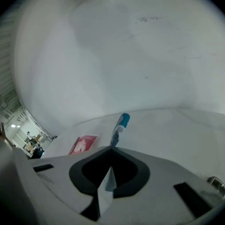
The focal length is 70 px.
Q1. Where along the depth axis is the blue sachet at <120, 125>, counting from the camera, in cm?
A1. 12.8 centimetres

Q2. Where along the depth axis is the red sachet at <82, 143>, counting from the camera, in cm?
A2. 22.5 centimetres

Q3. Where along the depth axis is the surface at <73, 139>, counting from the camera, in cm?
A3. 33.2 centimetres

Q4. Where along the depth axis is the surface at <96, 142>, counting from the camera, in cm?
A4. 24.8 centimetres

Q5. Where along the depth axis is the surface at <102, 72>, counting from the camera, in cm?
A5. 22.6 centimetres

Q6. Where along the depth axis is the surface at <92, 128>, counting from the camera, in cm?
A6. 33.3 centimetres

